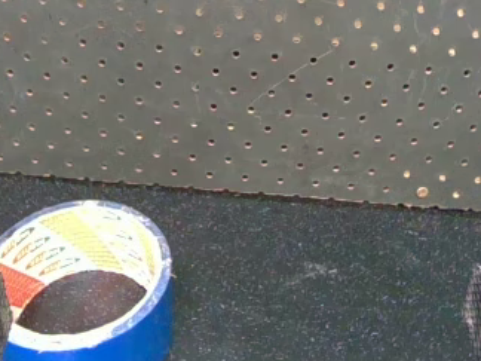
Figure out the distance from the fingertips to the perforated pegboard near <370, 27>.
247 mm.
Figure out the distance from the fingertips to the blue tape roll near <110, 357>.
138 mm.
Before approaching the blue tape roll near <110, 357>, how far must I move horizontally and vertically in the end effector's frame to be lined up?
Left by 55 mm, down by 110 mm.
